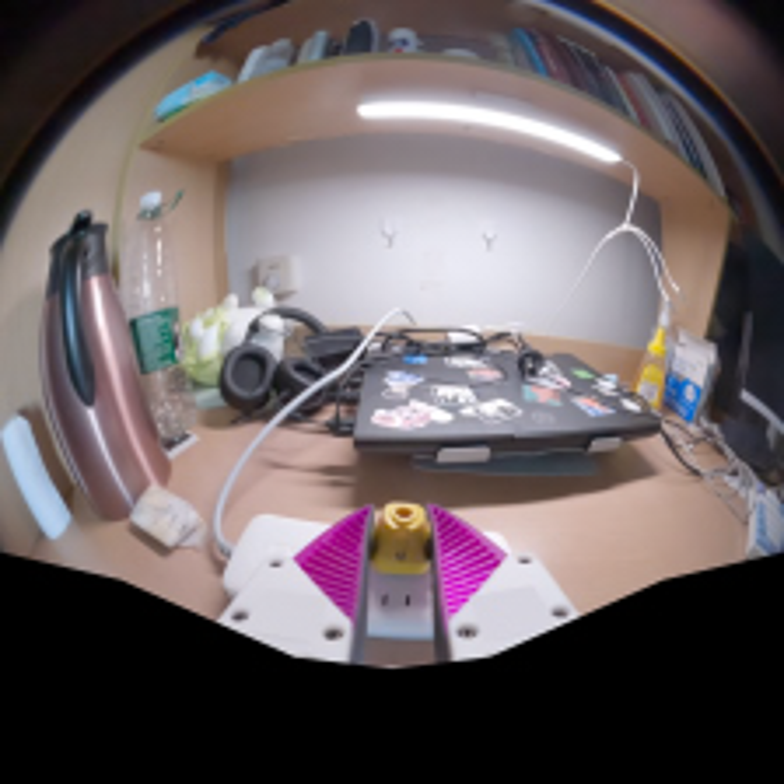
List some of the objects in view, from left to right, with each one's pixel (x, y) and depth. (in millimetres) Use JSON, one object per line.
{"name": "clear plastic bottle", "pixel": [148, 288], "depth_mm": 248}
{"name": "green plush toy", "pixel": [218, 330], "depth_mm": 403}
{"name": "black headphones", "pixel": [250, 376], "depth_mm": 386}
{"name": "black laptop with stickers", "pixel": [463, 407], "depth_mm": 288}

